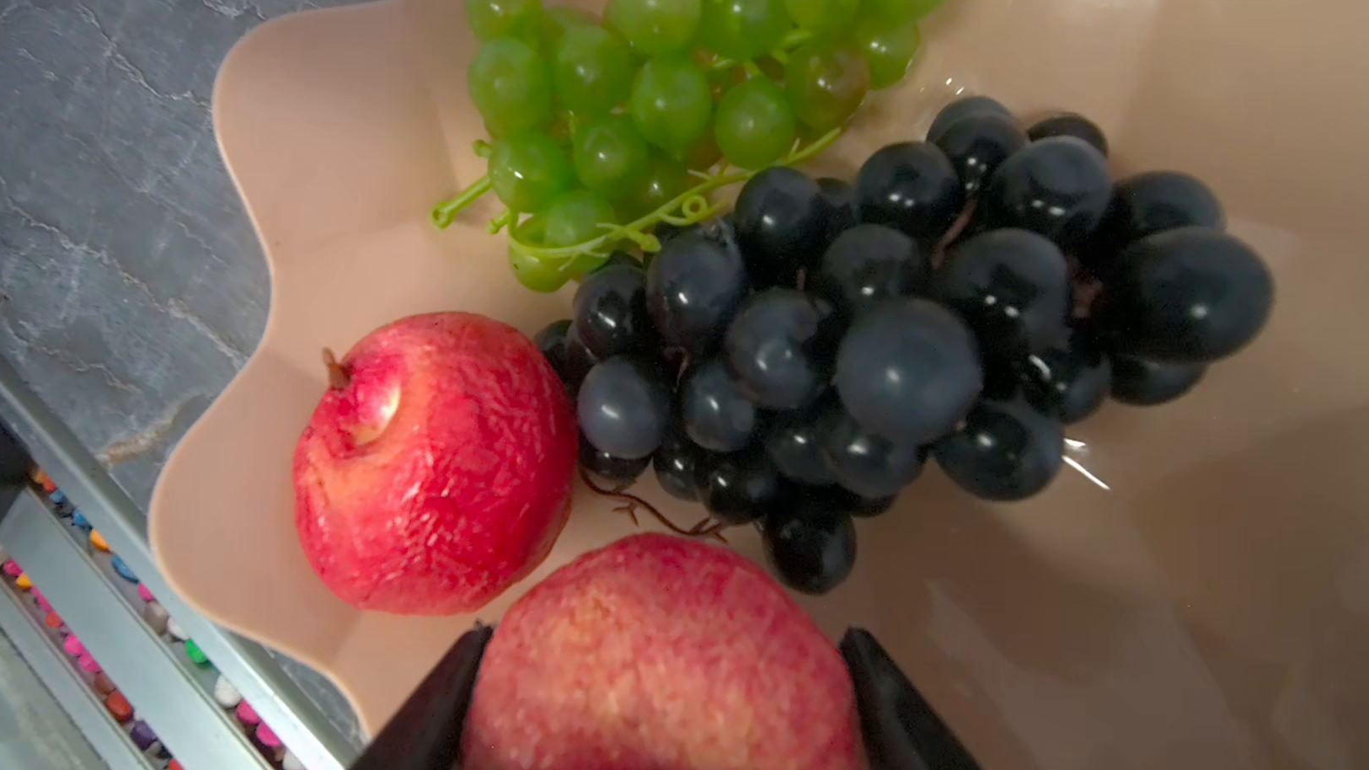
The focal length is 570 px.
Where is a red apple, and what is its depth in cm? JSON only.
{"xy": [438, 440], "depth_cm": 9.8}
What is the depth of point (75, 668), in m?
0.21
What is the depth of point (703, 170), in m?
0.13
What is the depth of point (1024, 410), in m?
0.08
